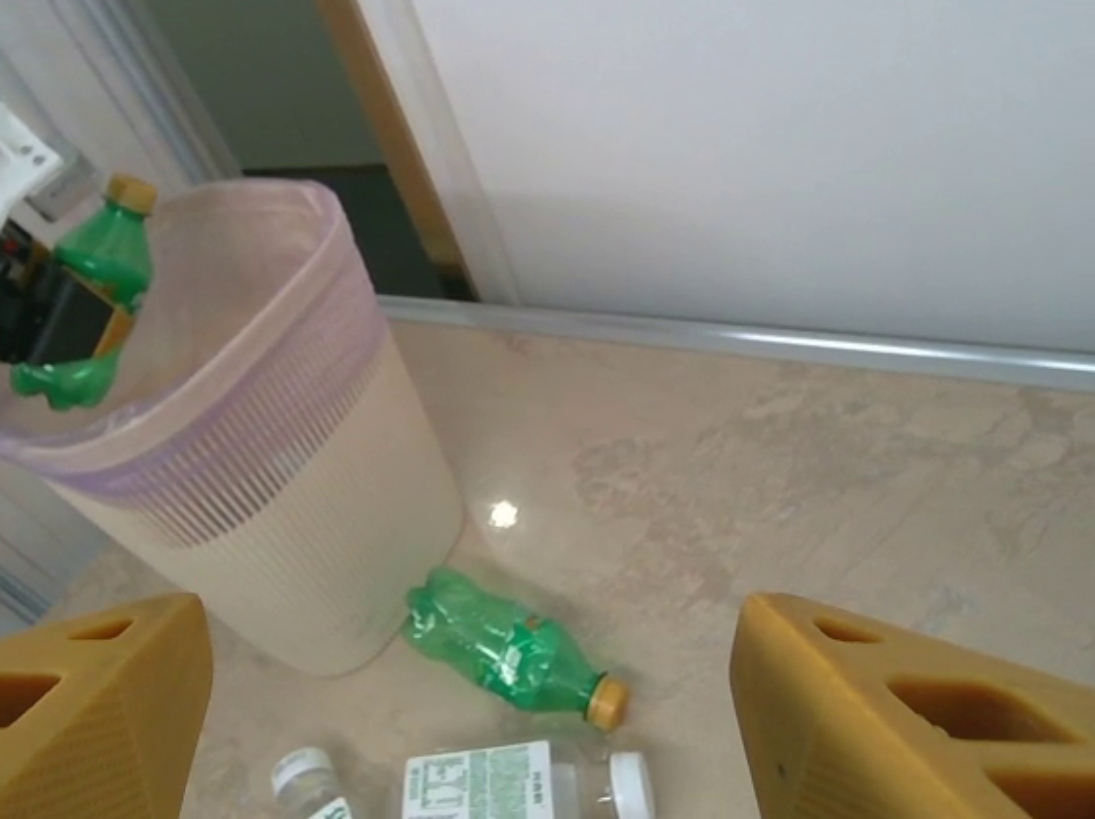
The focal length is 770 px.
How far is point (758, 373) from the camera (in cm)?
67.1
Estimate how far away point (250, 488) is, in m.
0.452
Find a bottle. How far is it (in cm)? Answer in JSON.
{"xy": [516, 654], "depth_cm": 49.7}
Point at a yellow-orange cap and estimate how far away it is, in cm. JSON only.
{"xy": [129, 192], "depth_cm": 49.0}
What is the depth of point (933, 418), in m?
0.580
